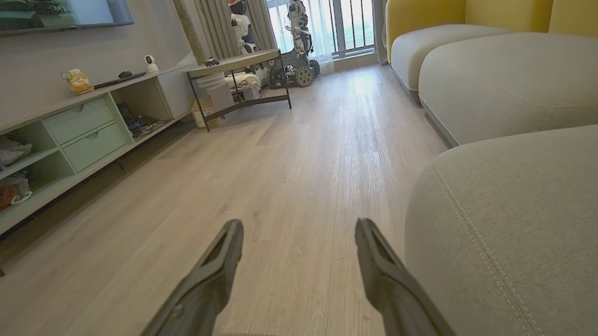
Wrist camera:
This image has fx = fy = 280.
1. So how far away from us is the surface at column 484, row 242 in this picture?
The surface at column 484, row 242 is at a depth of 29.8 cm.
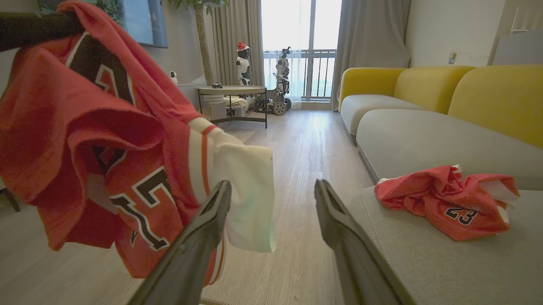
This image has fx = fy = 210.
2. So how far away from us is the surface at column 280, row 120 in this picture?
The surface at column 280, row 120 is at a depth of 294.3 cm.
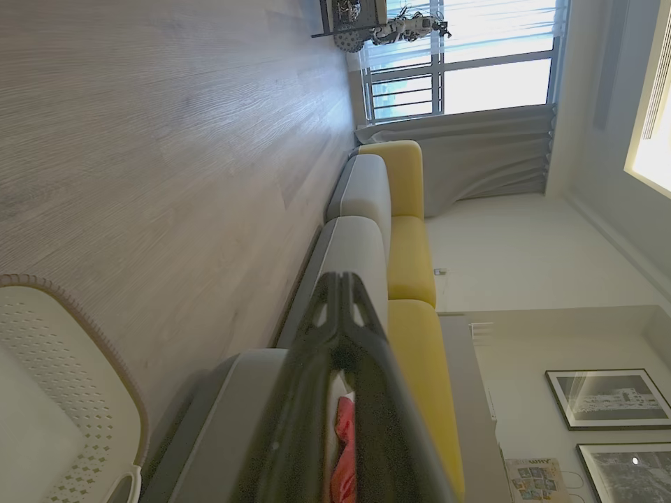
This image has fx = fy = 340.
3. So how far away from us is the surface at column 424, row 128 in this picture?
The surface at column 424, row 128 is at a depth of 361.8 cm.
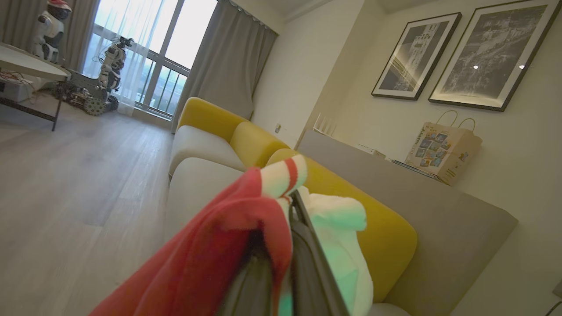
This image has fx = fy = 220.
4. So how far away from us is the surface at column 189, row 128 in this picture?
The surface at column 189, row 128 is at a depth of 239.2 cm.
